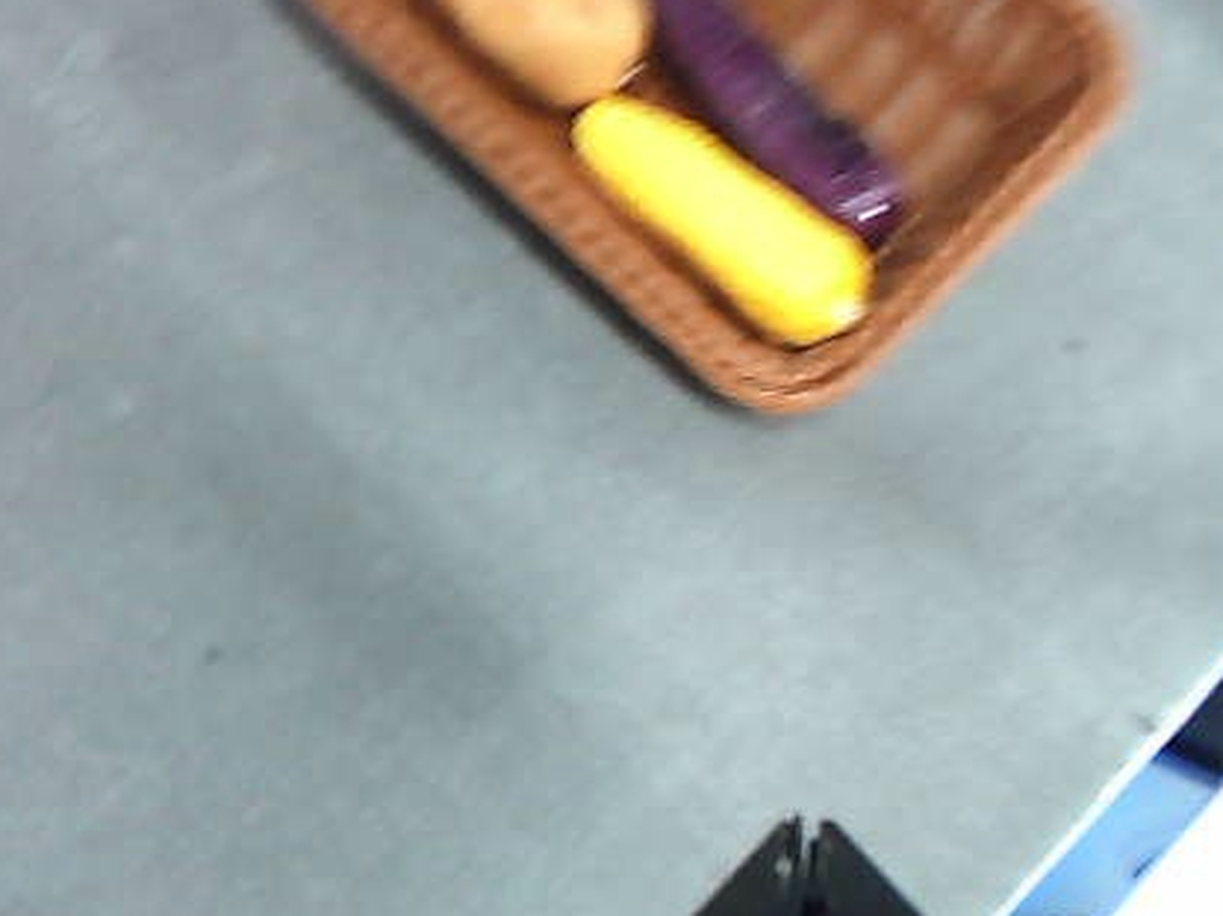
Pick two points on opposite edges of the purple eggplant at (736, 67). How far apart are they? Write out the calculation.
Real size: about 3.4 cm
Endpoints: (697, 101), (764, 43)
Size in pixels = sqrt((764 - 697)^2 + (101 - 43)^2) = 89 px
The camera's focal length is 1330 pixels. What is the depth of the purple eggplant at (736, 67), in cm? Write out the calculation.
Depth = focal length * real size / size in pixels = 1330 * 3.4 / 89 = 50.8 cm
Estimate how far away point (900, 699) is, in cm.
48.3
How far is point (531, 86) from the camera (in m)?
0.530
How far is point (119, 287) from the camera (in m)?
0.511
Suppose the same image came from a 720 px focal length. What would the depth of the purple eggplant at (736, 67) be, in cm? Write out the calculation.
Depth = focal length * real size / size in pixels = 720 * 3.4 / 89 = 27.5 cm
